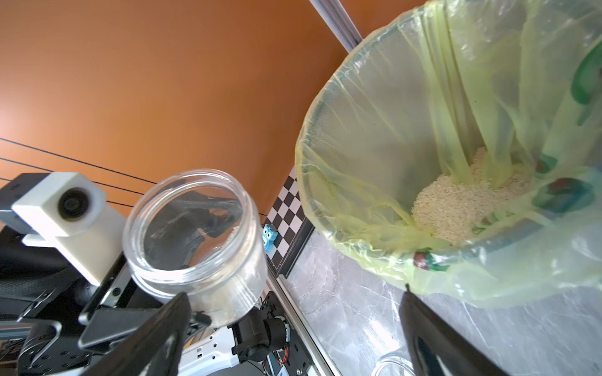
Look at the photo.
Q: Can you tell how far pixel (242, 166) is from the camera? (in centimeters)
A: It's 66.1 cm away.
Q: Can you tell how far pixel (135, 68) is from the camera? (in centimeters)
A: It's 45.0 cm away.
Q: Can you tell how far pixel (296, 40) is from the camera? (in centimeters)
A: It's 60.6 cm away.
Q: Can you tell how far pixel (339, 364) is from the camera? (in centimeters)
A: It's 42.3 cm away.
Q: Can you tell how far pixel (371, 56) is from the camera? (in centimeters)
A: It's 25.4 cm away.
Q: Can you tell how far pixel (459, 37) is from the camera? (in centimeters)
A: It's 20.1 cm away.
